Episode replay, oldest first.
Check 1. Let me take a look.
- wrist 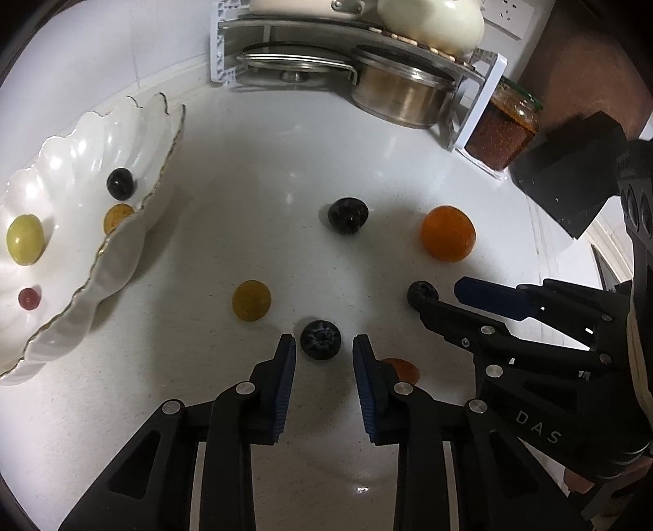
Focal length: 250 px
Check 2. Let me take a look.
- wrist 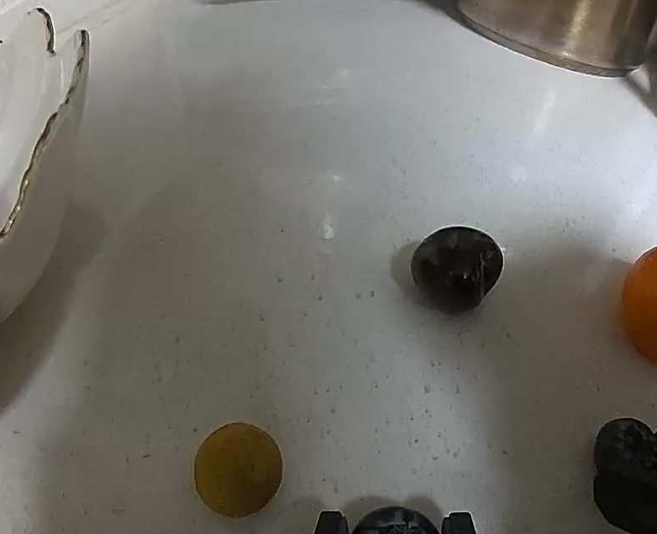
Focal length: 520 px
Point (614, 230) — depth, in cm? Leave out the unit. 20.0
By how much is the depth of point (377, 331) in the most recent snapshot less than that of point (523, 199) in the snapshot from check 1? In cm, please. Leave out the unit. 12.7
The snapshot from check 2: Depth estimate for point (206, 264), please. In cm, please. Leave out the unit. 17.8
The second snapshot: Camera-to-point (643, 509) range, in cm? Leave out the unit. 9.9
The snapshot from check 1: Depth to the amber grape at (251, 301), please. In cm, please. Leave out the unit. 13.2
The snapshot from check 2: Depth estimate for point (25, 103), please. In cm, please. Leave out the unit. 18.1
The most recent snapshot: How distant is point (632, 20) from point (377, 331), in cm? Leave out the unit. 28.9
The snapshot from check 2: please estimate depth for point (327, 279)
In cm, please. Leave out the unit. 17.3
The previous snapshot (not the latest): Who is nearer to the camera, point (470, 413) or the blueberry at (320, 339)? point (470, 413)
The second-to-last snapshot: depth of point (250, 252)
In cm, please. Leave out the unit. 16.5
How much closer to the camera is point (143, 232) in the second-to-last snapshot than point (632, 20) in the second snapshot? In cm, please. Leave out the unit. 16.5
